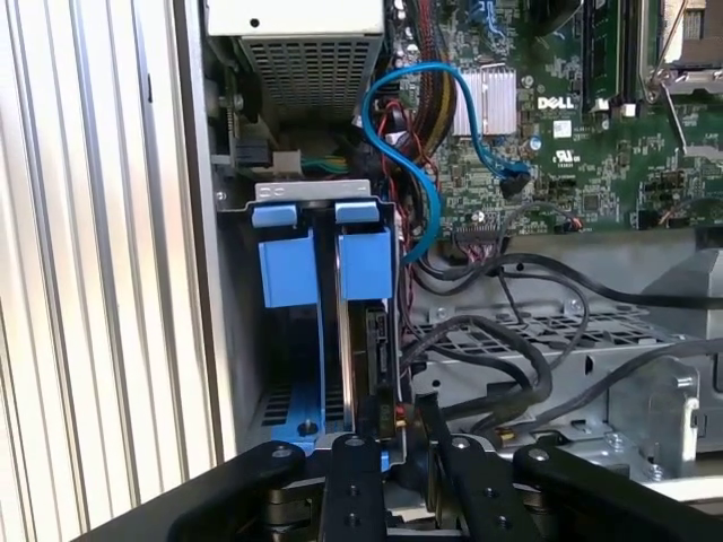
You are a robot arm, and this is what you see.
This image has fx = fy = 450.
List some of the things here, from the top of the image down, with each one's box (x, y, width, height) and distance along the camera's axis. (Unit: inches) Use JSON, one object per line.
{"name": "green motherboard", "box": [435, 0, 288, 238], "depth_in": 12.8}
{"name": "black cable", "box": [395, 0, 61, 161], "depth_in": 9.7}
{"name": "silver heatsink", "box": [453, 68, 64, 69], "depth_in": 11.8}
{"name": "black cable", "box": [394, 171, 31, 57], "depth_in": 9.7}
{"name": "black cable", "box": [496, 201, 82, 53], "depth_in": 12.4}
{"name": "black cable", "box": [416, 255, 63, 26], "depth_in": 12.4}
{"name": "black cable", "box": [398, 273, 134, 117], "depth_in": 9.9}
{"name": "black cable", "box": [400, 315, 152, 93], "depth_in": 10.9}
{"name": "black cable", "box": [513, 339, 210, 95], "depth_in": 8.7}

